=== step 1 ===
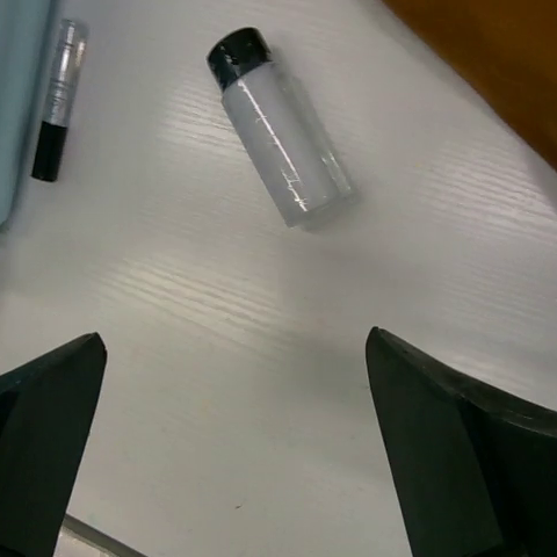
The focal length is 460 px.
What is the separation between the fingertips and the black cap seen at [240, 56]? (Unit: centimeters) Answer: Estimated at 13.5 cm.
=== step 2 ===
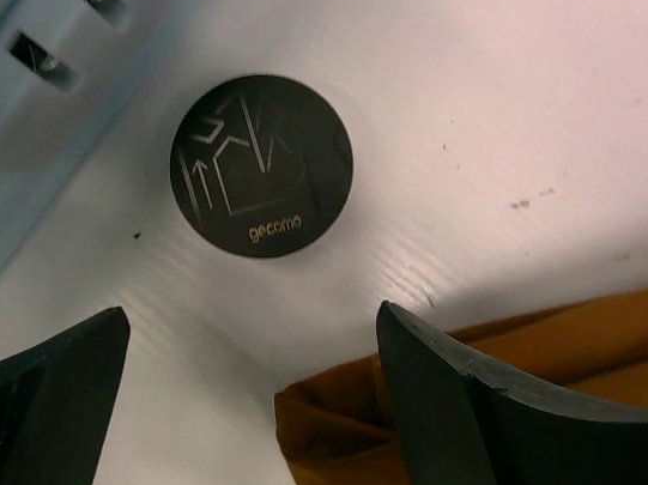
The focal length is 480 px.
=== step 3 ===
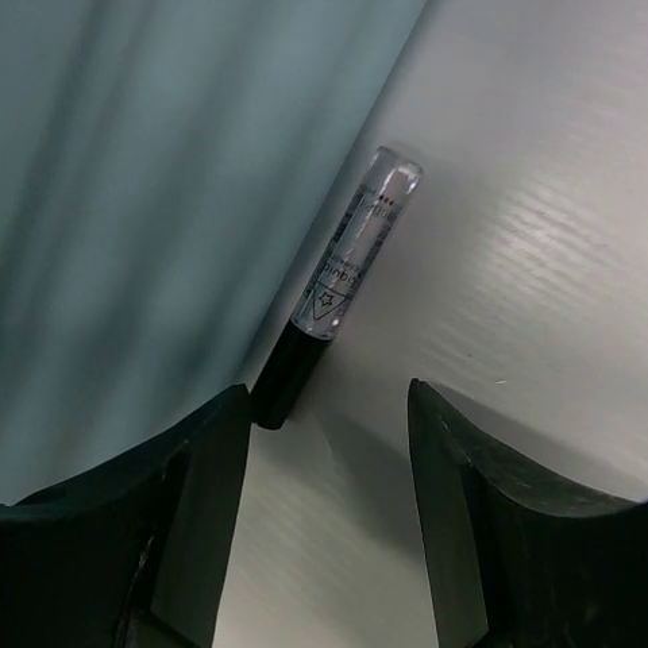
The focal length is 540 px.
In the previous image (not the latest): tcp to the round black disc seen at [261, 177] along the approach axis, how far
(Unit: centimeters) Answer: Estimated 4.5 cm.
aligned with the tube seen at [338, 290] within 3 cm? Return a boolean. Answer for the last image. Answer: true
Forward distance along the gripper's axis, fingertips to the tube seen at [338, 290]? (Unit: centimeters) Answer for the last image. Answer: 2.7 cm or so.
